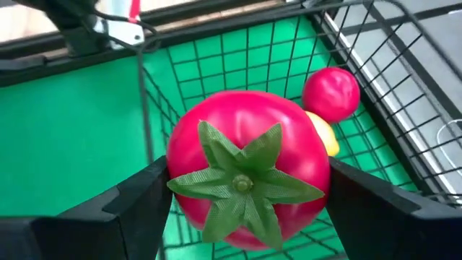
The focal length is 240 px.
Is the fingertip distance to the red tomato at column 248, row 170 shorter than 2 inches? Answer: Yes.
